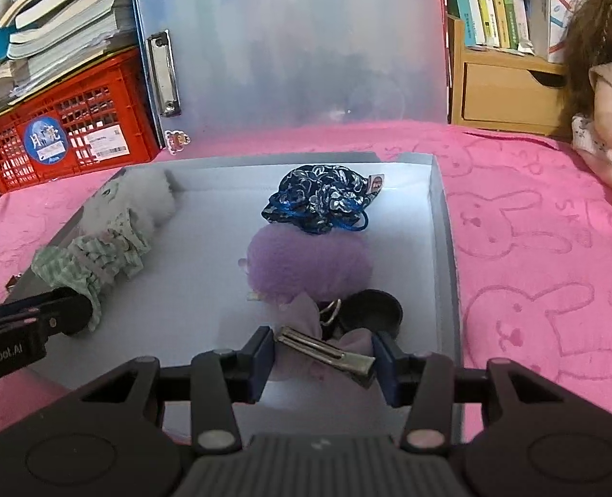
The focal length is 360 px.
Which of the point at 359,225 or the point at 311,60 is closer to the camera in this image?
the point at 359,225

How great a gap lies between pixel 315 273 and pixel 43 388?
0.657 feet

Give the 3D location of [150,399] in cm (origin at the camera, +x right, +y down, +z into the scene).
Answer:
(-3.5, 3.4, 7.0)

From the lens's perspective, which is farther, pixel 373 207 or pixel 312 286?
pixel 373 207

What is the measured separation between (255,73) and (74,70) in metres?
0.232

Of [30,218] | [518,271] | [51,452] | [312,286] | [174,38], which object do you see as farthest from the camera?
[30,218]

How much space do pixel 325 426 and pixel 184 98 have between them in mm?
358

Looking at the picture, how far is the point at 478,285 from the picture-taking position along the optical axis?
20.4 centimetres

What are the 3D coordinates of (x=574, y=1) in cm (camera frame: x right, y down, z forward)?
(30.0, -28.5, 24.4)

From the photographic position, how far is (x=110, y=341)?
203mm

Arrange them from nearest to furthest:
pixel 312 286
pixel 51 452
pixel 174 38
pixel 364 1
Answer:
pixel 51 452, pixel 312 286, pixel 364 1, pixel 174 38

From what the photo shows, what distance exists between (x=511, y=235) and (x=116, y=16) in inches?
17.70

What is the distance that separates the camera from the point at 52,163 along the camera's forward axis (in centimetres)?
43.9

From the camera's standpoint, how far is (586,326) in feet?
0.537

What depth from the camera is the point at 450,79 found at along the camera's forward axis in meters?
0.334

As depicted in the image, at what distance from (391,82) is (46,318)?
367mm

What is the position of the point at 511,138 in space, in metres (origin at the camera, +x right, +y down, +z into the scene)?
(0.222, -0.121, 0.332)

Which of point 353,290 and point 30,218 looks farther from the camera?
point 30,218

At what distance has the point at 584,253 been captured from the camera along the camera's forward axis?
20.6cm

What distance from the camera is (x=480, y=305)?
19.2cm

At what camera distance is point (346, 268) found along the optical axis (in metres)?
0.189

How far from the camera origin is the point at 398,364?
9.6cm

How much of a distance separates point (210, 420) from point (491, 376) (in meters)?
0.066
